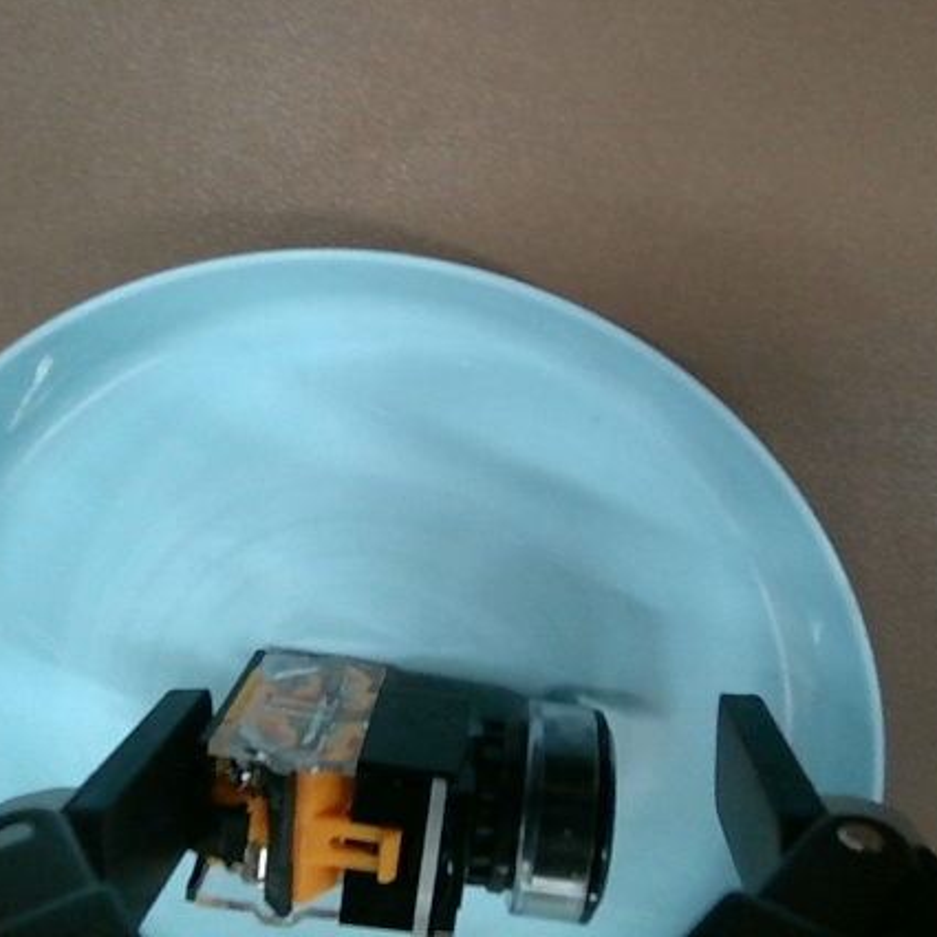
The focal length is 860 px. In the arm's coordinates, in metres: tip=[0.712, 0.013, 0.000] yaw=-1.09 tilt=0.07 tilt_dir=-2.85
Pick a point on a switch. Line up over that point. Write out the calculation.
Switch: at (402, 785)
Spot straight below the gripper: (464, 740)
Error right in the picture ≈ -0.006 m
Error up in the picture ≈ 0.010 m, ignoring height (the point only appears below the landing spot because of the viewpoint)
Picture right, in the arm's axes = (cos(yaw), sin(yaw)) = (cos(-1.09), sin(-1.09)) = (0.462, -0.887)
Picture up, in the arm's axes = (-sin(yaw), cos(yaw)) = (0.887, 0.462)
Move = error right × picture right + error up × picture up = -0.006 × (0.462, -0.887) + 0.010 × (0.887, 0.462) = (0.006, 0.010) m
Goal = tip + move = (0.712, 0.013) + (0.006, 0.010) = (0.718, 0.023) m
Distance to move = √(0.006² + 0.010²) = 0.012 m
Lined up before the move (within 0.02 m)? 0.012 < 0.02, so yes
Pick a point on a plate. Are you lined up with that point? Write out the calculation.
Plate: at (360, 431)
Spot straight below the gripper: (464, 740)
Error right in the picture ≈ -0.016 m
Error up in the picture ≈ 0.061 m
Picture right, in the arm's axes = (cos(yaw), sin(yaw)) = (cos(-1.09), sin(-1.09)) = (0.462, -0.887)
Picture up, in the arm's axes = (-sin(yaw), cos(yaw)) = (0.887, 0.462)
Move = error right × picture right + error up × picture up = -0.016 × (0.462, -0.887) + 0.061 × (0.887, 0.462) = (0.047, 0.042) m
Goal = tip + move = (0.712, 0.013) + (0.047, 0.042) = (0.759, 0.055) m
Distance to move = √(0.047² + 0.042²) = 0.063 m
Lined up (within 0.02 m)? 0.063 ≥ 0.02, so no
